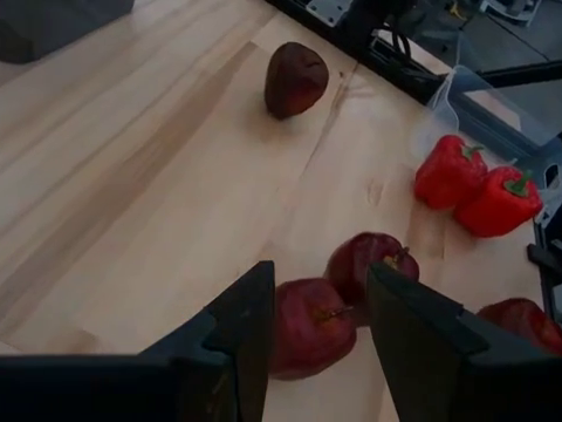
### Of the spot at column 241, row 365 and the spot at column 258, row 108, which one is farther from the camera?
spot at column 258, row 108

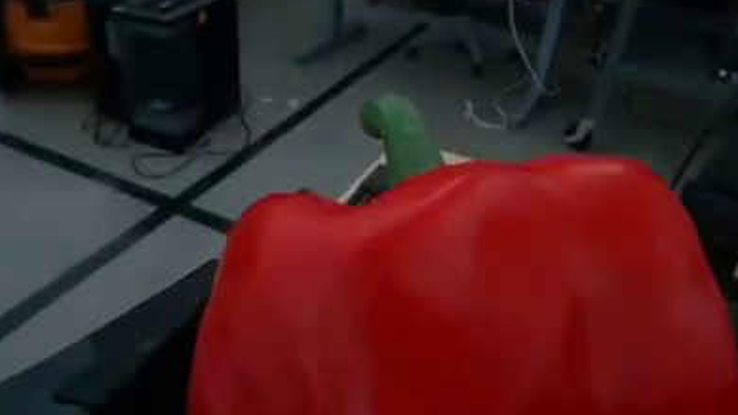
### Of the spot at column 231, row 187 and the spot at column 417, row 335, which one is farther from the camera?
spot at column 231, row 187

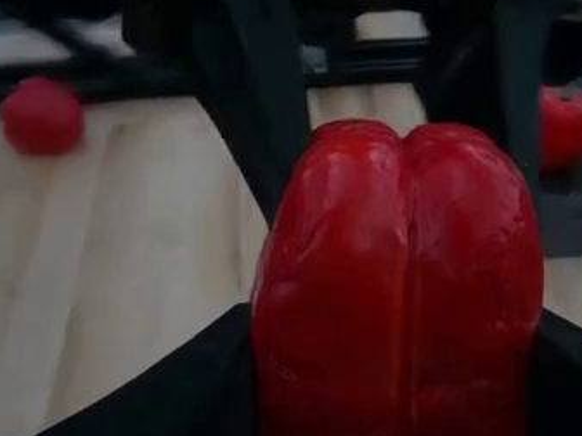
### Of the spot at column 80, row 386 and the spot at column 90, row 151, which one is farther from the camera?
spot at column 90, row 151

